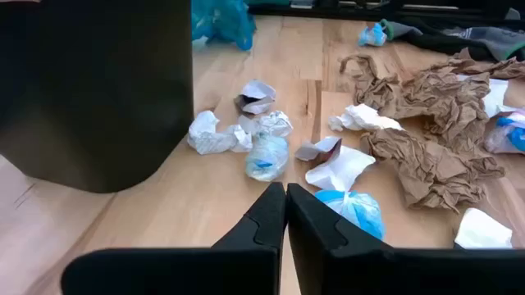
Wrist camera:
> Is the scattered trash at pixel 481,233 beyond where the jaws end up after a 5 centimeters advance along their pointing direction? Answer yes or no.
yes
> Vertical misalignment, gripper frame, to the scattered trash at pixel 481,233: how much and which way?
A correction of 6.6 centimeters down.
> Which direction and how far sideways to align the fingertips with the scattered trash at pixel 481,233?
Just about 14.6 centimeters to the right.
